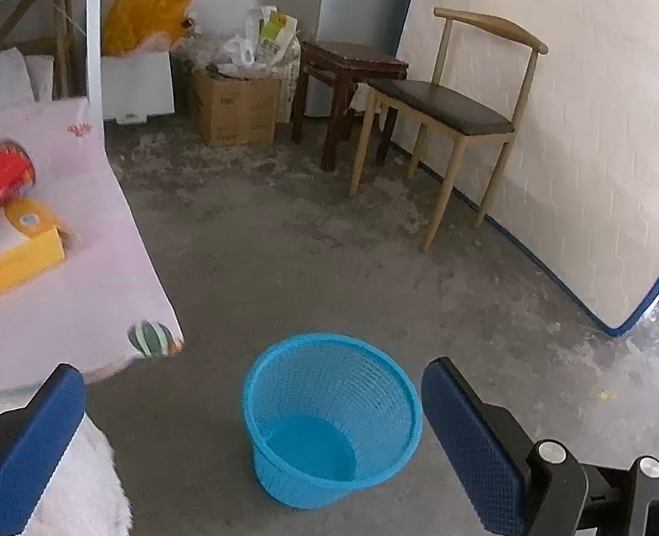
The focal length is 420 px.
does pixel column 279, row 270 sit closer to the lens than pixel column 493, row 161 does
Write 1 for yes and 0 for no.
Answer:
1
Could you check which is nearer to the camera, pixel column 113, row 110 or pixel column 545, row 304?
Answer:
Pixel column 545, row 304
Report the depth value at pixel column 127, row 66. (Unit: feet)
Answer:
4.6 feet
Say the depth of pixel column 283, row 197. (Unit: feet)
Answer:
4.4 feet
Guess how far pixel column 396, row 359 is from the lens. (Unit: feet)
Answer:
3.0 feet
